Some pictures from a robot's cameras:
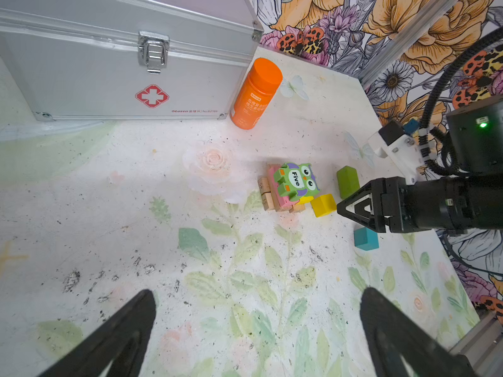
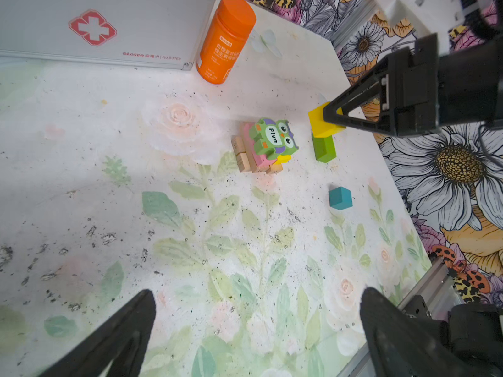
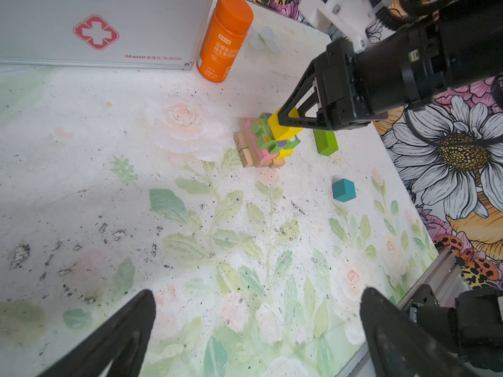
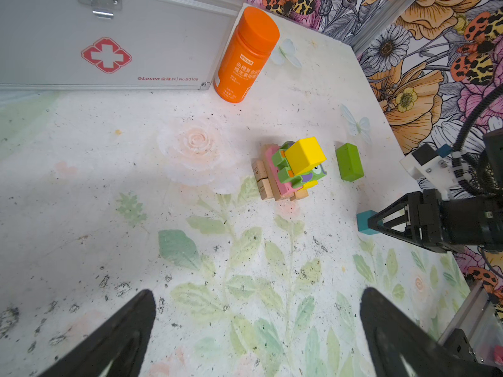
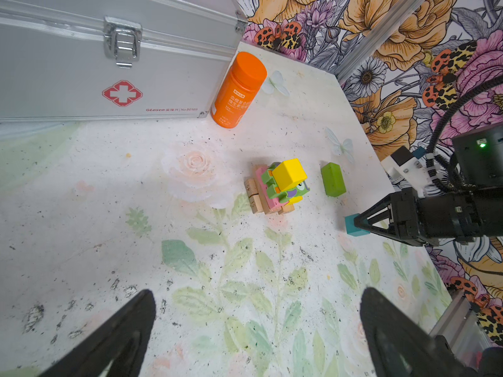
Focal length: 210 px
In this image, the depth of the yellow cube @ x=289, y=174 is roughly 0.275m.
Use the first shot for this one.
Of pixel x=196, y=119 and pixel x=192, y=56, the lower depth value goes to pixel x=192, y=56.
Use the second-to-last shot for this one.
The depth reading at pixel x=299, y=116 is 0.401m.
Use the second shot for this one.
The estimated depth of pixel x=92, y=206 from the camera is 0.219m.
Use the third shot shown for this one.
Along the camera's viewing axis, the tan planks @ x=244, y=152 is 0.322m out.
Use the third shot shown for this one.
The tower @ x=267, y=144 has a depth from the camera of 0.289m.
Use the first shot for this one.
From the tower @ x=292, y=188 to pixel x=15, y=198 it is 0.317m.
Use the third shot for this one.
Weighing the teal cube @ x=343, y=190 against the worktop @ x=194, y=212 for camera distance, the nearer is the worktop.
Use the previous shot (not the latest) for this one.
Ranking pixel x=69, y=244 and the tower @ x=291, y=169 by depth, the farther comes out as the tower @ x=291, y=169.
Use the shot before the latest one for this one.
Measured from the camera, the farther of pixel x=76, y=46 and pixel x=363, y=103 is pixel x=363, y=103.
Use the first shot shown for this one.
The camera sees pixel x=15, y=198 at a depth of 0.231m.
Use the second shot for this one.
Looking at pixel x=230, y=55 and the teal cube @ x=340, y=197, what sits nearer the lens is pixel x=230, y=55.
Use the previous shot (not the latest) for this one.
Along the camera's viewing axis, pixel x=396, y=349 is 0.075m out.
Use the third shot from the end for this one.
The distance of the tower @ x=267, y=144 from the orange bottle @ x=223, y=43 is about 0.151m.
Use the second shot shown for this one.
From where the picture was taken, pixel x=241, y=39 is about 0.292m away.
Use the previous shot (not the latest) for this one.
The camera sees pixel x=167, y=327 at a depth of 0.202m.
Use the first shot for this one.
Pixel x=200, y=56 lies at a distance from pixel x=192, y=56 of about 0.010m.
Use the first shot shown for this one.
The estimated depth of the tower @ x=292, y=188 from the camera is 0.310m.
